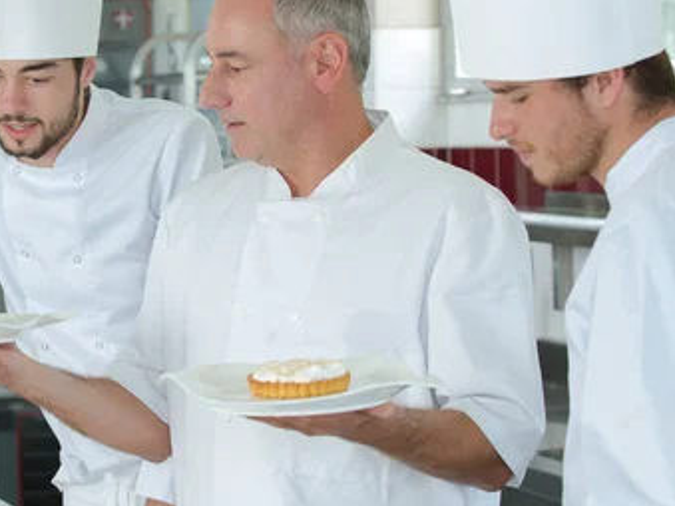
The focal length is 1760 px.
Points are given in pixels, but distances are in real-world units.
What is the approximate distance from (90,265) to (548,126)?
42.4 inches

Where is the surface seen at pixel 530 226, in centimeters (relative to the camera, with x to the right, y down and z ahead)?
(48, -7, 441)

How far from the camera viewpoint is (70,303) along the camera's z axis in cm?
258

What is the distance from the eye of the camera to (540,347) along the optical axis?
4.37 metres

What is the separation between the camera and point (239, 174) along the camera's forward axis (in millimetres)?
2278

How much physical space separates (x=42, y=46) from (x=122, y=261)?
34 centimetres

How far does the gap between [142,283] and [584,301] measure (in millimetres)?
1132

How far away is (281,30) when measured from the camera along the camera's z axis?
2116mm

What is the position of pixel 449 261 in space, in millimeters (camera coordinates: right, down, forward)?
(127, 10, 2018)

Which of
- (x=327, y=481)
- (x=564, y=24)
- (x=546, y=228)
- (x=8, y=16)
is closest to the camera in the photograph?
(x=564, y=24)

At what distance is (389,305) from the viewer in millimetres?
2048

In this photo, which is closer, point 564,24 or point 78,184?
point 564,24

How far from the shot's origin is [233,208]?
7.31ft

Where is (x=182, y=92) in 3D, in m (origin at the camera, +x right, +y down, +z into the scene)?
(-0.45, -0.47, 5.10)

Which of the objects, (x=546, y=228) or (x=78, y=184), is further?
(x=546, y=228)

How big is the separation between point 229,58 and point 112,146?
1.60 feet

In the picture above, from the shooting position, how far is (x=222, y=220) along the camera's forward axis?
7.31 ft

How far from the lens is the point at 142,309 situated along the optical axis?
2.33 m

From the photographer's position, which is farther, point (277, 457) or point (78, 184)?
point (78, 184)

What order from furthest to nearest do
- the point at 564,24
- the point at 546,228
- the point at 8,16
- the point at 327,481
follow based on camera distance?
the point at 546,228, the point at 8,16, the point at 327,481, the point at 564,24

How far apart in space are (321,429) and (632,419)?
1.37 ft

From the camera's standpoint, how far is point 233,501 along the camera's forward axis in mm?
2114

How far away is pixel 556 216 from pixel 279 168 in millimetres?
2493
